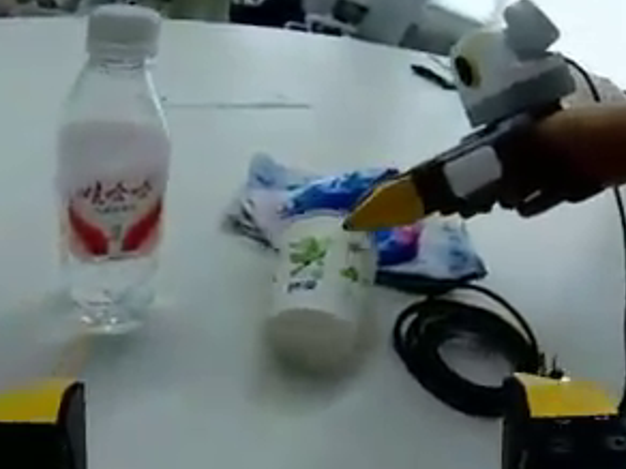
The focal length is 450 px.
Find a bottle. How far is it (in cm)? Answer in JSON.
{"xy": [114, 135], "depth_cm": 18.6}
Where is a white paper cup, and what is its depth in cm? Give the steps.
Location: (324, 277)
Endpoints: (273, 284), (366, 300)
Apparent span = sqrt((366 - 273)^2 + (300 - 284)^2) = 94 px
Actual span: about 5.4 cm
Distance from the camera = focal length * actual span / apparent span = 450 * 5.4 / 94 = 25.9 cm
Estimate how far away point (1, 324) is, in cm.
22.6
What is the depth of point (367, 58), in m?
1.179
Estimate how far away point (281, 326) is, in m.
0.245
